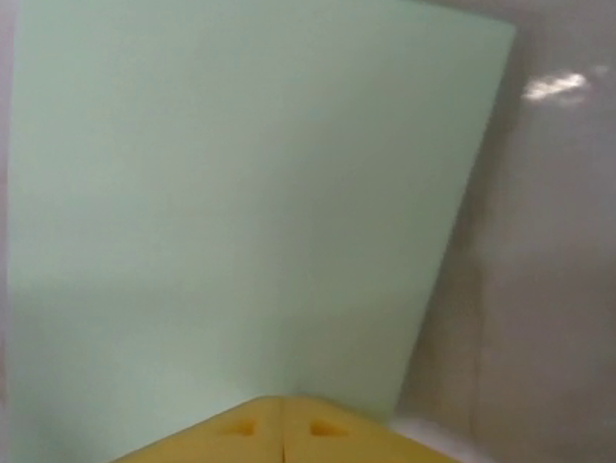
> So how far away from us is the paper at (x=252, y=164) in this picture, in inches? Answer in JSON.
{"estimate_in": 3.7}
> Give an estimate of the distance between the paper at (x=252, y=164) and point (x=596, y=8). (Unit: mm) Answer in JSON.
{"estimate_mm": 52}
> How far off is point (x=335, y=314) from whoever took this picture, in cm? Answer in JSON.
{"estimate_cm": 9.5}
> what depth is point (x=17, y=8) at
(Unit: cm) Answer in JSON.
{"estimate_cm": 11.8}
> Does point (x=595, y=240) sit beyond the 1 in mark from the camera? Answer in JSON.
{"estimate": true}
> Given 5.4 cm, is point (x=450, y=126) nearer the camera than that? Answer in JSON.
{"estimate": false}
